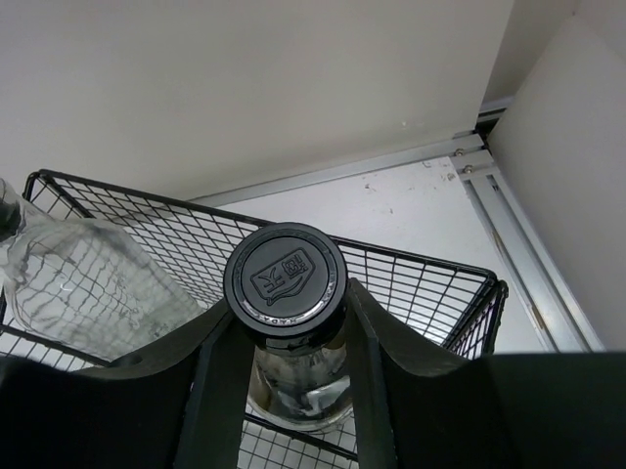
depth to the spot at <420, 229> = 442 mm
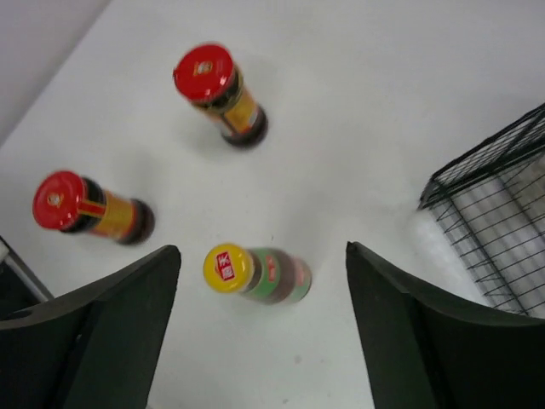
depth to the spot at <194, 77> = 336 mm
